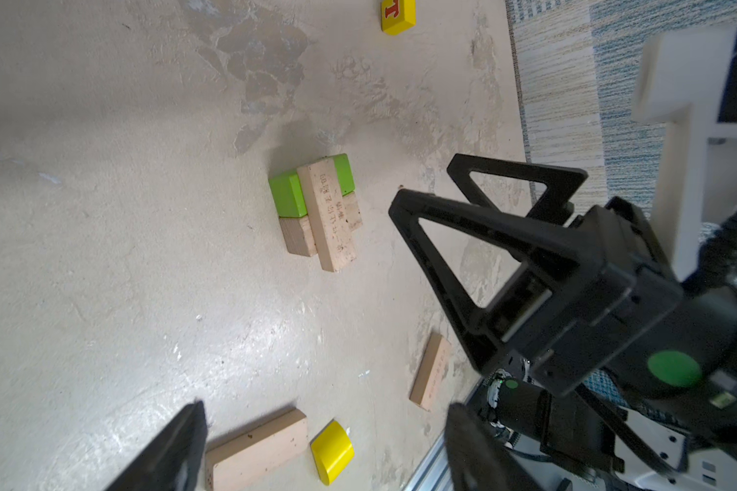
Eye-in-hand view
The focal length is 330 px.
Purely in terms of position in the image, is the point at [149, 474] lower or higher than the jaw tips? In the image, the point at [149, 474] appears lower than the jaw tips.
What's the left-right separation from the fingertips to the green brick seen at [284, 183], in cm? Best guess: 2.8 cm to the left.
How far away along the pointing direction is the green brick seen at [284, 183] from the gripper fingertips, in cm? It's 16.0 cm.
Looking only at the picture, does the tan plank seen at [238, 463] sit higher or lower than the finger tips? In the picture, the tan plank seen at [238, 463] appears lower than the finger tips.
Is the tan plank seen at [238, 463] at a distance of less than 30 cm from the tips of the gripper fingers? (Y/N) Y.
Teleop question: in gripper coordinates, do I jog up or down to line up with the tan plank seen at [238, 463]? Move the gripper down.
